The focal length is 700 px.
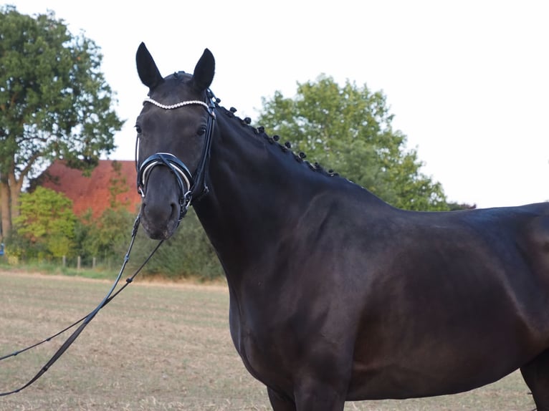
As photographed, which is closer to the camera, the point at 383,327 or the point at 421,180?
the point at 383,327

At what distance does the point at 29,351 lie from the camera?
13.3m

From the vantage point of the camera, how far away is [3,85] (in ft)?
187

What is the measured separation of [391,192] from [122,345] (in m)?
31.7

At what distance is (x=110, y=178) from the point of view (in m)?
66.1

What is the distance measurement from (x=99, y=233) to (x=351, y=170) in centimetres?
2392

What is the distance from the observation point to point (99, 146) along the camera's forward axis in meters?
58.3

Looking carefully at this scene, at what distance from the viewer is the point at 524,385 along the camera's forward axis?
37.7 ft

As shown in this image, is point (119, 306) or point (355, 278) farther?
point (119, 306)

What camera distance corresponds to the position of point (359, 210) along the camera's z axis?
443 centimetres

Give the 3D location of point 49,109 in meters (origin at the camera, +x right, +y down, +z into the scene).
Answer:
(-18.34, -7.87, 57.16)

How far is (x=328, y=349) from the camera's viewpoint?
3.93 m

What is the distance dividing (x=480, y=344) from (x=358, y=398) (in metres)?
0.82

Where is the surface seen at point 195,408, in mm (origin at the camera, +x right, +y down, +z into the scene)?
(-989, 2537, 8742)

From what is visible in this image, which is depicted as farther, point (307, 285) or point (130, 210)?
point (130, 210)

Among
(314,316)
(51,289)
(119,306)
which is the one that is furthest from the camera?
(51,289)

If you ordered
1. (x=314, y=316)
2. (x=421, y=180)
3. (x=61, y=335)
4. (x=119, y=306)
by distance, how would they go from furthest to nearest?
(x=421, y=180), (x=119, y=306), (x=61, y=335), (x=314, y=316)

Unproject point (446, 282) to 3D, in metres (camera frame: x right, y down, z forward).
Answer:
(1.05, 0.47, 4.25)

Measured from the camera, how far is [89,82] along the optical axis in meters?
58.8

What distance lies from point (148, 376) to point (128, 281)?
6.89 m

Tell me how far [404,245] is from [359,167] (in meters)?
39.9

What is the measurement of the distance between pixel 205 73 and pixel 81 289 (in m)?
29.3

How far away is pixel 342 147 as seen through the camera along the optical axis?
150 ft
